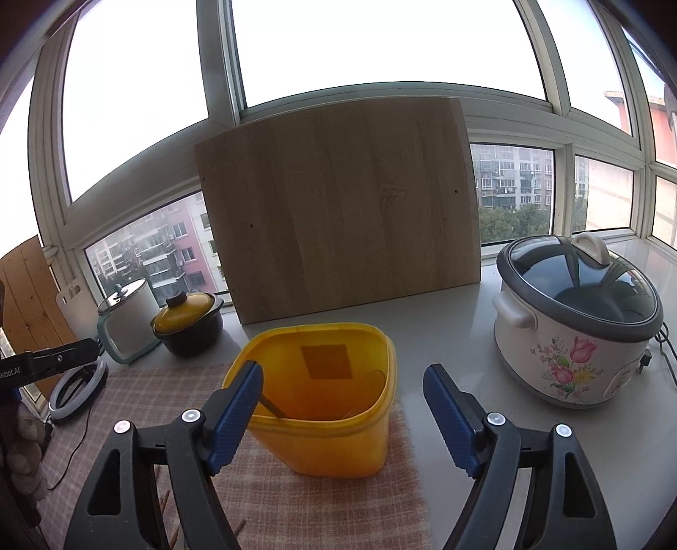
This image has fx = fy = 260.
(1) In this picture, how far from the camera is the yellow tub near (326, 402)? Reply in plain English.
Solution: About 30.2 centimeters.
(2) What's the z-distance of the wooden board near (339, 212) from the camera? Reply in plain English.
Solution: Around 47.9 centimeters.
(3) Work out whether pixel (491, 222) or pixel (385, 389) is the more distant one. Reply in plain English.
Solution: Pixel (491, 222) sits farther back.
